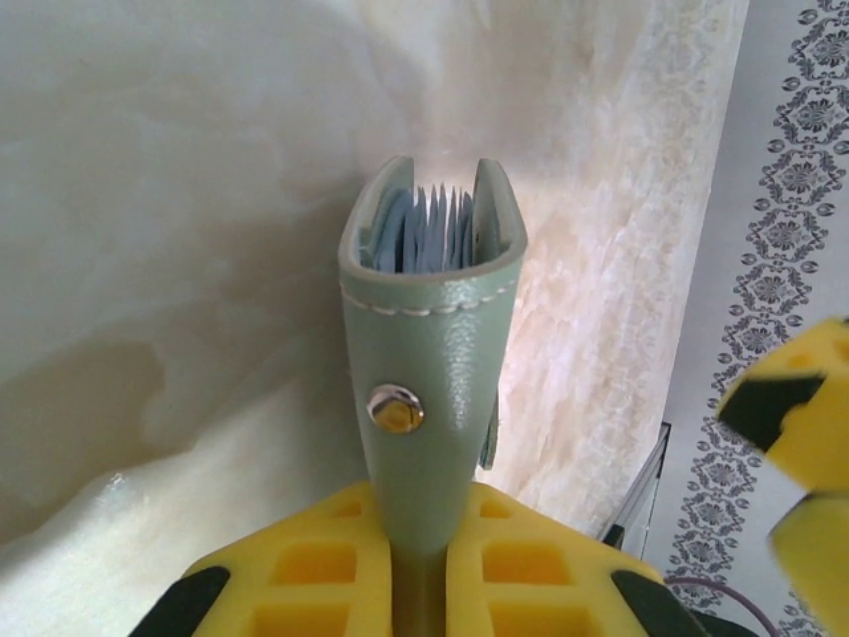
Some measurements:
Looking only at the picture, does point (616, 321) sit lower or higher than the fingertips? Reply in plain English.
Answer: In the picture, point (616, 321) appears higher than the fingertips.
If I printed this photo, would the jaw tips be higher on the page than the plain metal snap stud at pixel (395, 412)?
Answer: No.
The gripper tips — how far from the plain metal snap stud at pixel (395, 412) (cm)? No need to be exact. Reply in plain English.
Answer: The fingertips are 4 cm from the plain metal snap stud at pixel (395, 412).
